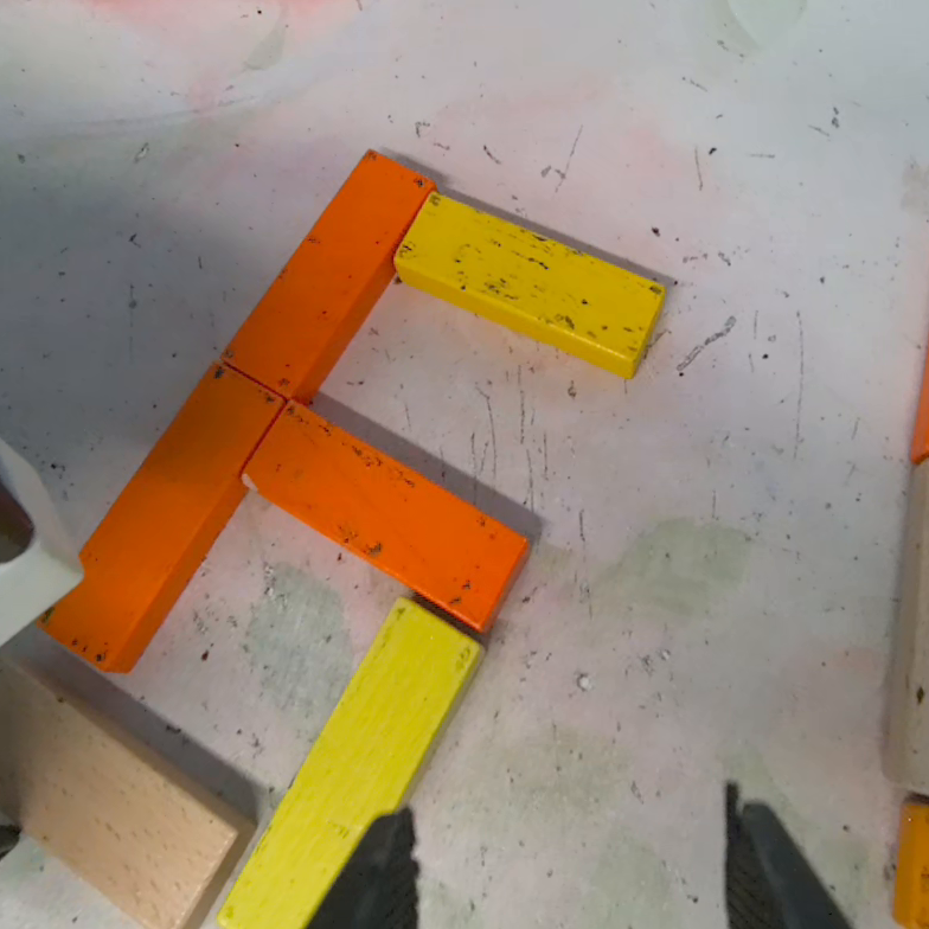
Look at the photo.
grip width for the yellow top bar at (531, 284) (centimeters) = 3.3
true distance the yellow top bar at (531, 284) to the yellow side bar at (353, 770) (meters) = 0.150
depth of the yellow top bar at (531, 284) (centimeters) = 27.4
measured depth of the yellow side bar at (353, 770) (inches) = 8.7
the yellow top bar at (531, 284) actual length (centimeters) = 9.2
